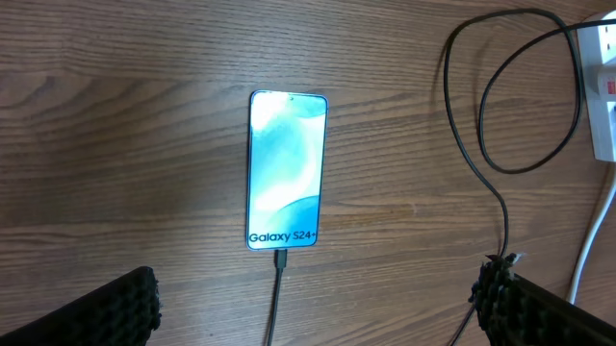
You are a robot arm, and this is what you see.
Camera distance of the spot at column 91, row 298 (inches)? about 2.8 inches
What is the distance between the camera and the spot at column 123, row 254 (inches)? about 11.3 inches
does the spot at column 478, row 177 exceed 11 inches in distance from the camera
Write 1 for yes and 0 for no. 1
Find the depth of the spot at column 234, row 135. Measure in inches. about 11.7 inches
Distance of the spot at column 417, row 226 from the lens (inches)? about 15.3 inches
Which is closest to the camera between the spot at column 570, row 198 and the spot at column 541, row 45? the spot at column 541, row 45
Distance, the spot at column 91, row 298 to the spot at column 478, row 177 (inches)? about 16.8 inches
